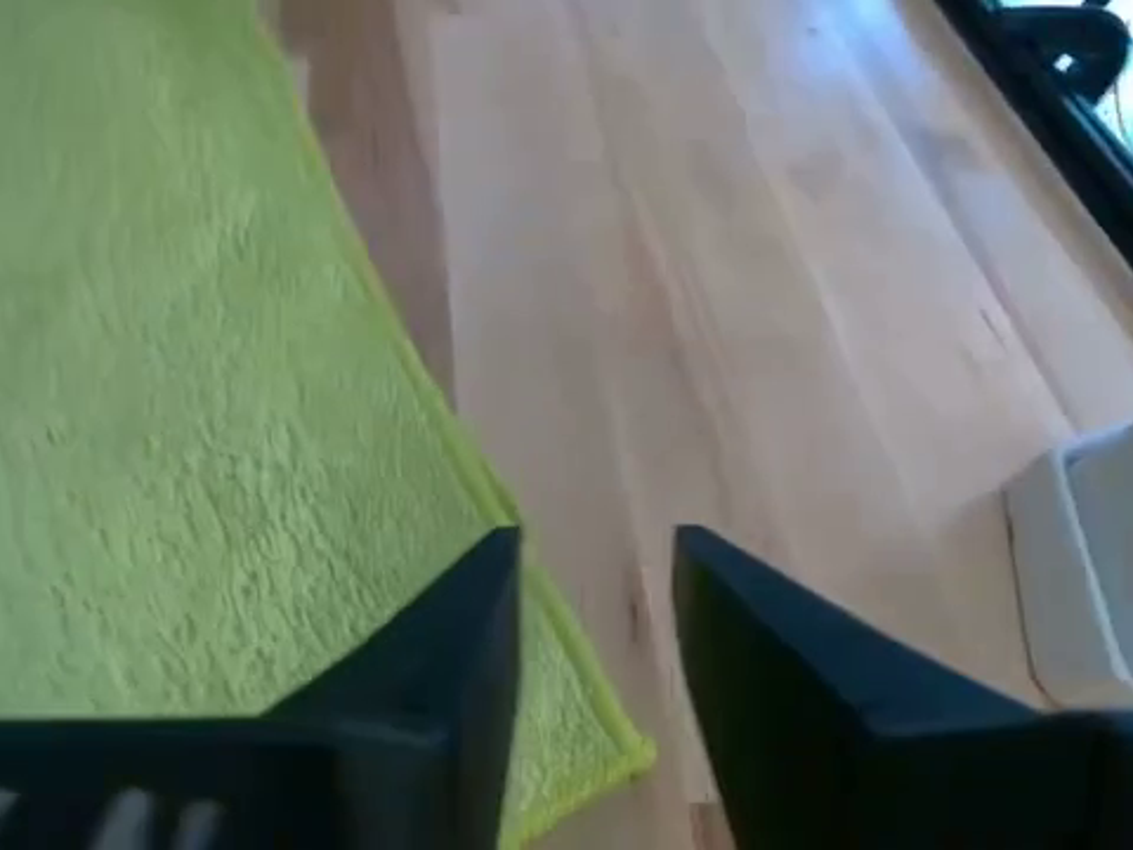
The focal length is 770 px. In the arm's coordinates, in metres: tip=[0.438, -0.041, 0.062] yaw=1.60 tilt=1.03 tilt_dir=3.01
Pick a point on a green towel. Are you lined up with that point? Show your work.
Green towel: at (128, 475)
Where the gripper would land if it went straight down: (485, 706)
Gap right in the picture ≈ -0.084 m
Gap up in the picture ≈ 0.043 m
Picture right, in the arm's axes = (cos(yaw), sin(yaw)) = (cos(1.60), sin(1.60)) = (-0.029, 1.000)
Picture up, in the arm's axes = (-sin(yaw), cos(yaw)) = (-1.000, -0.029)
Move = gap right × picture right + gap up × picture up = -0.084 × (-0.029, 1.000) + 0.043 × (-1.000, -0.029) = (-0.041, -0.085) m
New position = tip + move = (0.438, -0.041) + (-0.041, -0.085) = (0.397, -0.126) m
Distance to move = √((-0.041)² + (-0.085)²) = 0.094 m
Lined up (within 0.02 m)? 0.094 ≥ 0.02, so no
